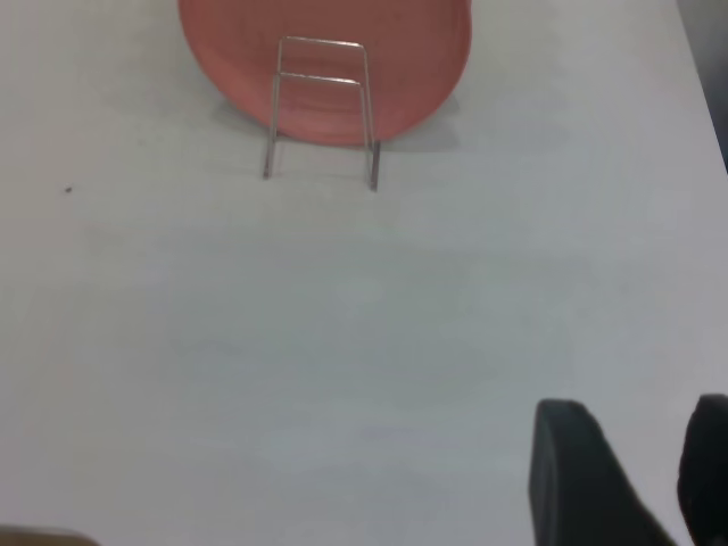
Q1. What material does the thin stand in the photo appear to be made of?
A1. The stand appears to be made of metal wire.

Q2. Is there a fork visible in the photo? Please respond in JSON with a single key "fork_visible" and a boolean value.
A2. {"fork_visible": false}

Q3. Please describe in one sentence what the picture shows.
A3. The picture shows a pale surface seen from above, with a reddish-pink plate and a thin wire stand at the top and two dark gripper fingers at the lower right.

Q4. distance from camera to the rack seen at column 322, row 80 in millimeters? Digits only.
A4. 529

